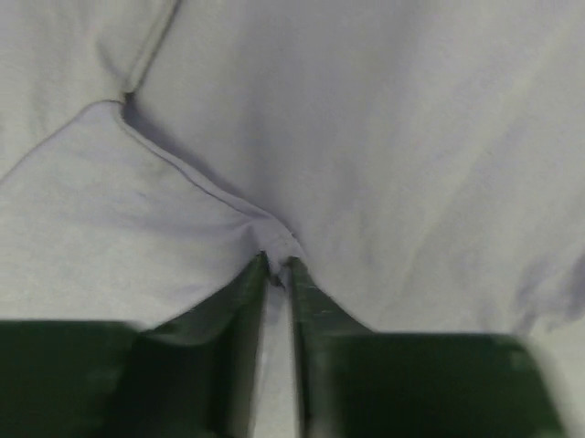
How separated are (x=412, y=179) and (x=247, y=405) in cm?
11.4

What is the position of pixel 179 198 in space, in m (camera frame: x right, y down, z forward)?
(-0.047, -0.010, 0.149)

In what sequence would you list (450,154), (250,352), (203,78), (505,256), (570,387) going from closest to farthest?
(250,352) < (203,78) < (450,154) < (505,256) < (570,387)

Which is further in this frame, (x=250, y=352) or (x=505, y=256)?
(x=505, y=256)

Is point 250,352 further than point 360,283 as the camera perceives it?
No

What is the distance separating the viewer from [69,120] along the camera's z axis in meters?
0.133

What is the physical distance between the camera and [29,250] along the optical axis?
14.7cm

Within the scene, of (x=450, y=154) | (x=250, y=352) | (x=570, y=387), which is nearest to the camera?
(x=250, y=352)

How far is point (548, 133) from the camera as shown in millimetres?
160

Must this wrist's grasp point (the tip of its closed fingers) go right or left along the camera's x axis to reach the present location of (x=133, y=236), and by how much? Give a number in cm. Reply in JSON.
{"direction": "left", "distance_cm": 6.1}

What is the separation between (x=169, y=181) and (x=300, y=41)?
2.96 inches

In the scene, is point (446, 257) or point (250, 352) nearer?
point (250, 352)

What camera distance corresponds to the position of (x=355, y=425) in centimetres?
2.9

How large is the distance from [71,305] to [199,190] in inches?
3.13

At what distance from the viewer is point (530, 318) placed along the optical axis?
194mm

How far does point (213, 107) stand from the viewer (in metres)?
0.139

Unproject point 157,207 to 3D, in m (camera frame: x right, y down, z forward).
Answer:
(-0.056, -0.006, 0.149)

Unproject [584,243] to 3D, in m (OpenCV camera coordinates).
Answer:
(0.151, 0.011, 0.182)

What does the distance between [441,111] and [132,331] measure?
5.96 inches

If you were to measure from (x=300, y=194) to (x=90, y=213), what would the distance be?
8.7cm

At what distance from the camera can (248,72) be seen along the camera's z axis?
5.37 inches

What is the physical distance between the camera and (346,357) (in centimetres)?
3.2

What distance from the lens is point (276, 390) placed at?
18.6 cm

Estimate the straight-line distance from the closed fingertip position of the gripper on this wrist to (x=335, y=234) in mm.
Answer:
32

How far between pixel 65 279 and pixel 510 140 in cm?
20.6

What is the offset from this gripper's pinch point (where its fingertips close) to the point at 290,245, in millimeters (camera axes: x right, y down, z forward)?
(5, -7, 11)

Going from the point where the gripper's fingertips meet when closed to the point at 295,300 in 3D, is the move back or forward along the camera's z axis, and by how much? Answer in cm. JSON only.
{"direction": "back", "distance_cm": 5.3}
